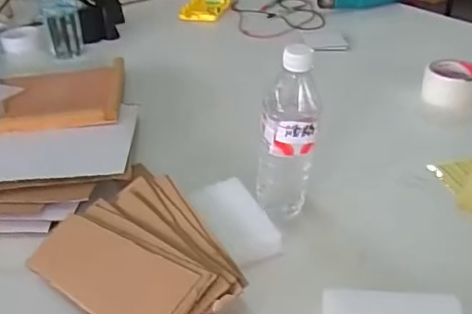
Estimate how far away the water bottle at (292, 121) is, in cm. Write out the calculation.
Endpoints: (297, 43), (280, 221)
Real size ≈ 21.0 cm
Size in the image = √((297 - 280)² + (221 - 43)²) = 179 px
Focal length ≈ 510 px
Depth = focal length · real size / size in the image = 510 · 21.0 / 179 = 59.8 cm
